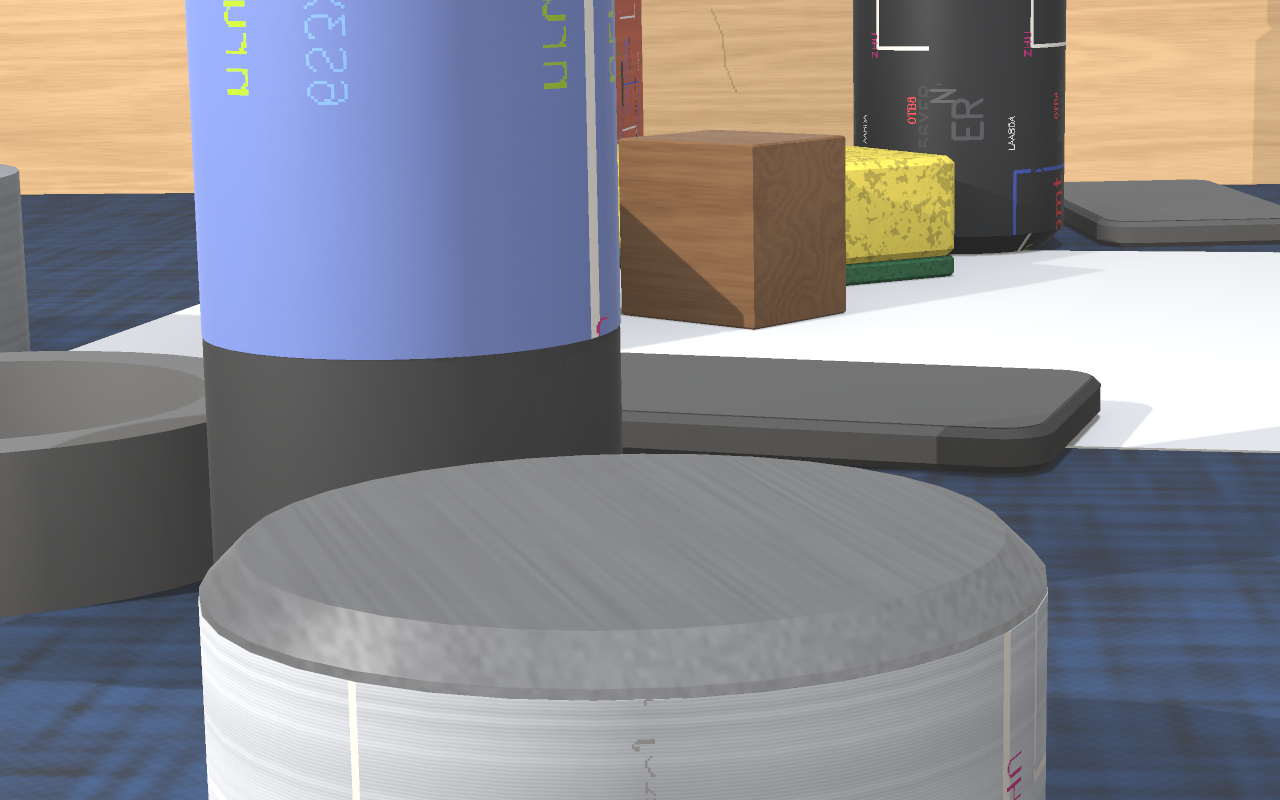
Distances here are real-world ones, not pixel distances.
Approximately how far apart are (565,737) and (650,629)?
0.012 metres

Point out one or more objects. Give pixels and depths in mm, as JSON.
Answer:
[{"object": "block", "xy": [733, 227], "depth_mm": 614}]

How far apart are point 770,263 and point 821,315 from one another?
25 millimetres

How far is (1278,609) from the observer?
348 millimetres

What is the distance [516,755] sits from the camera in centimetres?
21.1

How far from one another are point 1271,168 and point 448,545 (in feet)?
2.763

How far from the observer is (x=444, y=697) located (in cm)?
21.2

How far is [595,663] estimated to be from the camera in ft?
0.691

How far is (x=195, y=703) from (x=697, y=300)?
12.86 inches

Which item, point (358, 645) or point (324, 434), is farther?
point (324, 434)

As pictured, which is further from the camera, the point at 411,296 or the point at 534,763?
the point at 411,296

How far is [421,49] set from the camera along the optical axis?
32.1cm

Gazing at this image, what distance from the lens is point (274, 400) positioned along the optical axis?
1.096 ft

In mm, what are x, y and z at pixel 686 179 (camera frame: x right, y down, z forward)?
(12, -55, 622)

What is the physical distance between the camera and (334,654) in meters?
0.218

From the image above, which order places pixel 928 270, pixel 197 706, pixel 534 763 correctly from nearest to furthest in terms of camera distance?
pixel 534 763, pixel 197 706, pixel 928 270

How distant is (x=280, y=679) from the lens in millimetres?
223

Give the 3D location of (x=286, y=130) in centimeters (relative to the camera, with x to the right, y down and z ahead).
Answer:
(-4.7, -3.5, 32.6)
